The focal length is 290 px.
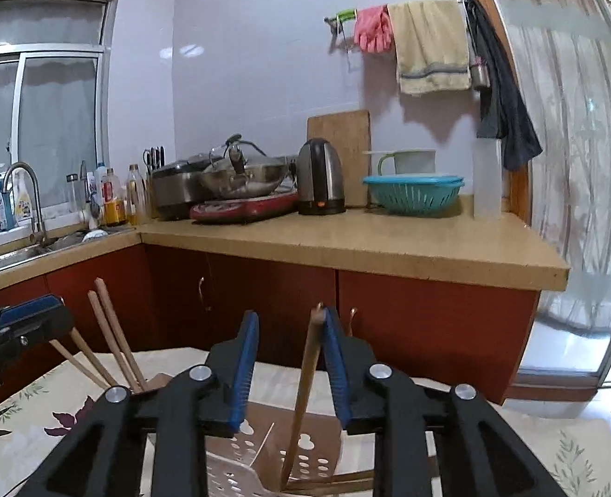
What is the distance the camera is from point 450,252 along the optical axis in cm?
41.1

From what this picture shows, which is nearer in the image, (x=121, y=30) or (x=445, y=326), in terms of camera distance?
(x=445, y=326)

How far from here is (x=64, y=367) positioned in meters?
0.40

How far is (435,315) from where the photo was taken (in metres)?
0.43

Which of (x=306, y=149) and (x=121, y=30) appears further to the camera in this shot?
(x=121, y=30)

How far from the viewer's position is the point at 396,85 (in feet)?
2.77

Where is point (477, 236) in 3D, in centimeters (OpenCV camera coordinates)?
(33.8, -2.3, 48.7)

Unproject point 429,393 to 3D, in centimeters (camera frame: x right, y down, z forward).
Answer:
(4.0, 4.5, 7.6)

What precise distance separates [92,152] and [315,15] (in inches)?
53.81

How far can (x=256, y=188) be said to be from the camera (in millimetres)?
855

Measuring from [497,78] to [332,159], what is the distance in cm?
59.0

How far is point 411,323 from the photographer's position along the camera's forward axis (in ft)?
1.51

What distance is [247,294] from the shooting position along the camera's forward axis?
655 mm

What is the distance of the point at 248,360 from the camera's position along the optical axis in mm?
95

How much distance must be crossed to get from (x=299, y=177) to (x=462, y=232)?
1.648 feet

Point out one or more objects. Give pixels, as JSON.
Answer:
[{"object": "chopstick", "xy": [302, 399]}]

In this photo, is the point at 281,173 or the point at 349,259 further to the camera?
the point at 281,173

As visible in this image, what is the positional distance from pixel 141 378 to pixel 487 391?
0.56 metres
